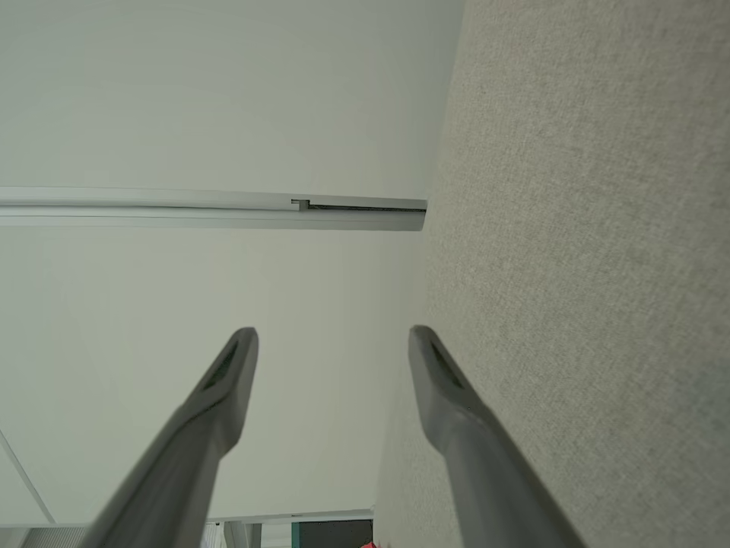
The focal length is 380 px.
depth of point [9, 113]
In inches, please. Approximately 22.5 in.
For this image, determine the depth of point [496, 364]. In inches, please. About 9.3 in from the camera.
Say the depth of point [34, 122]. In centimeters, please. 58.3 cm, roughly.
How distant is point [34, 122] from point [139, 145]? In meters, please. Somewhere around 0.173 m.
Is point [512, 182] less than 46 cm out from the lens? yes
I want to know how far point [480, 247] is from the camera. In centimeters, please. 27.8 cm or so.
